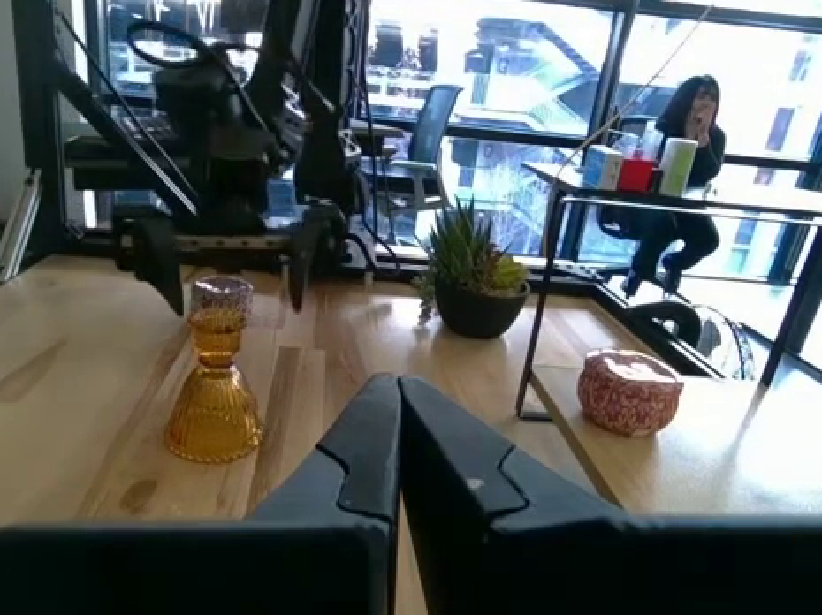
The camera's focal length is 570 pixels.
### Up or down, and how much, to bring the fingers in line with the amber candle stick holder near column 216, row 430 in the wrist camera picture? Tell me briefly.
Jog 162 millimetres down.

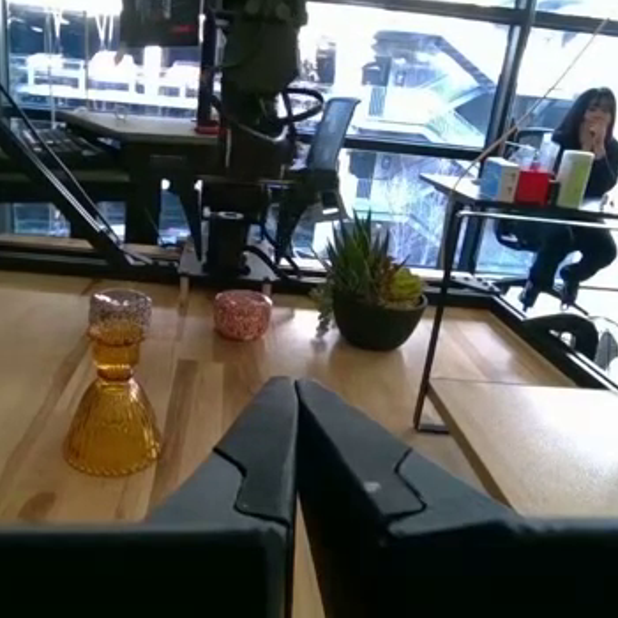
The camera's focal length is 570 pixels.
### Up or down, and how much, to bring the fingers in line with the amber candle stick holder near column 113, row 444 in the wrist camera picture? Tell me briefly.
Jog 168 millimetres down.

